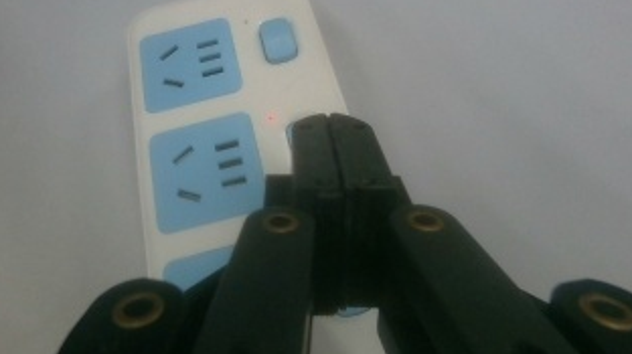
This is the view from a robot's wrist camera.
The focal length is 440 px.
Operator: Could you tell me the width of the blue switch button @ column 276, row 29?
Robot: 0.012 meters
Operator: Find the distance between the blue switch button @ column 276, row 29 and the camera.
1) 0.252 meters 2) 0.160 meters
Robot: 2
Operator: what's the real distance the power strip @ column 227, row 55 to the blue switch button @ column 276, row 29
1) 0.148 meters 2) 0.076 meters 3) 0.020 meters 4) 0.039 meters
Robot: 3
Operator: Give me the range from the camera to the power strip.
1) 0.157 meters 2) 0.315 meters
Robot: 1
